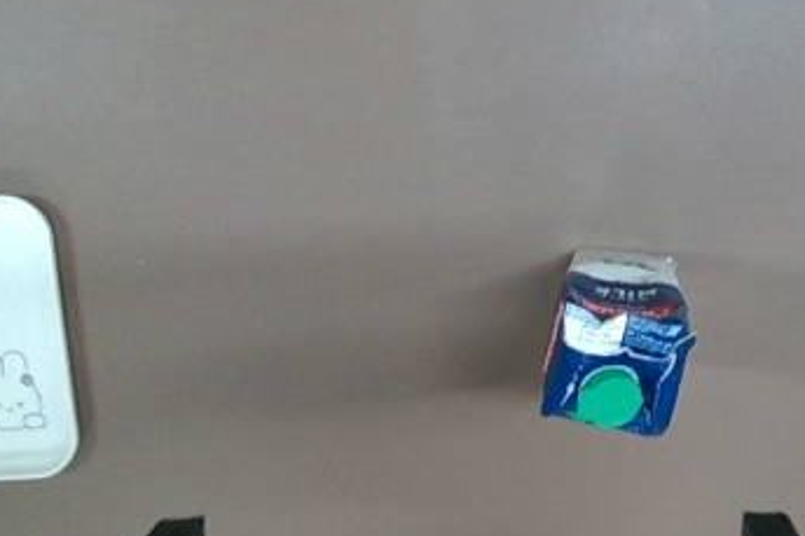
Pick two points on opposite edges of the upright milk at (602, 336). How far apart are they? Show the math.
True size: about 7.3 cm
Edge pixels: (553, 325), (688, 355)
Size in pixels = sqrt((688 - 553)^2 + (355 - 325)^2) = 138 px
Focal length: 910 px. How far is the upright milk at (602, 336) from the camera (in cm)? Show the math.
Distance from the camera = focal length * true size / size in pixels = 910 * 7.3 / 138 = 48.1 cm
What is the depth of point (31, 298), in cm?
68.2
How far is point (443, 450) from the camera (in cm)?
68.8
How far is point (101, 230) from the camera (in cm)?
68.1
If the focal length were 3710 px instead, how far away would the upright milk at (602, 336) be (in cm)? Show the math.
Distance from the camera = focal length * true size / size in pixels = 3710 * 7.3 / 138 = 196.3 cm
